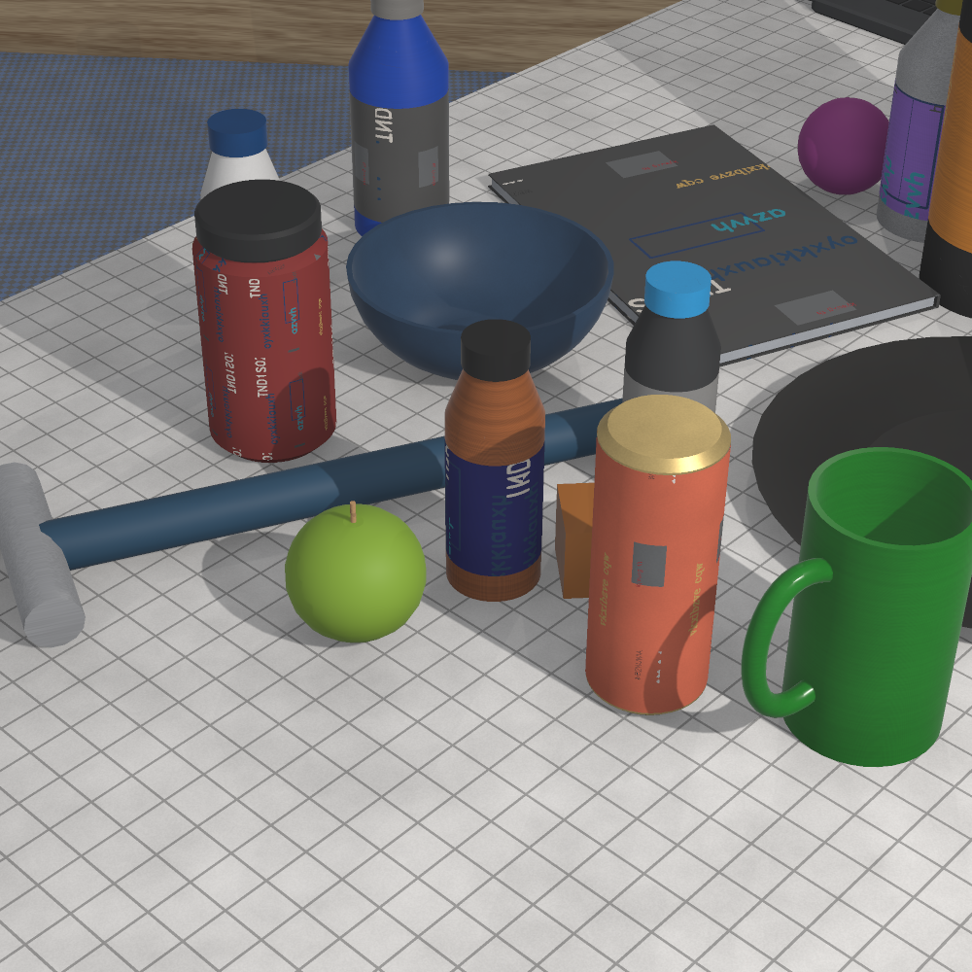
- Along the viewing direction, how far away is the bowl located at x=478, y=280? Report lengths in cm.
- About 108.5 centimetres.
- Hey, how wide's the bottle located at x=494, y=466? Report lengths in cm.
- Best guess: 4.3 centimetres.
- Estimate the camera's range to the ball. Report lengths in cm.
- Its depth is about 116.2 centimetres.
- How much jaw opening does the ball require? Report lengths in cm.
- Something like 5.3 centimetres.
- Width of the jar greater than 8 centimetres?
- Nope.
- Find the depth of the bottle located at x=494, y=466. Report lengths in cm.
- Roughly 83.1 centimetres.
- What's the as-the-crow-flies distance from the bottle located at x=494, y=466 to the jar located at x=265, y=319? Report lengths in cm.
- roughly 15.0 centimetres
